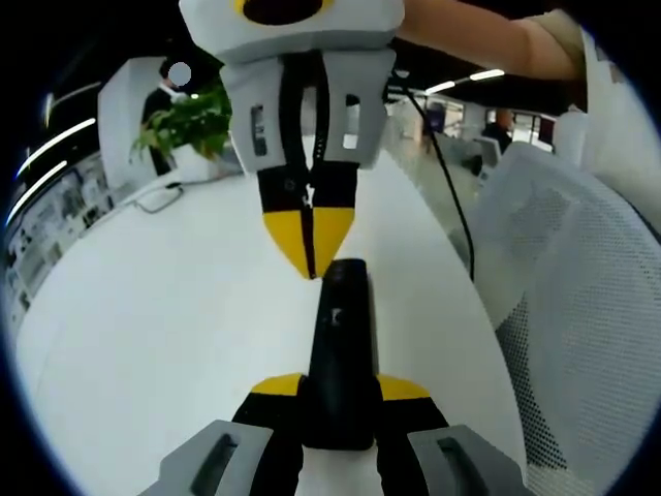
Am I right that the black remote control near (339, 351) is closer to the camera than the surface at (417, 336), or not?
Yep.

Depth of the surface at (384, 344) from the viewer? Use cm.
14.3 centimeters.

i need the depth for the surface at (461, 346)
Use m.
0.136 meters.

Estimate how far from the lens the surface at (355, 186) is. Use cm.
9.9 centimeters.

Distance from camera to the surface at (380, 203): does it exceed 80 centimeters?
Nope.

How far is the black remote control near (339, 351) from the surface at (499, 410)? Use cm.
11.9 centimeters.

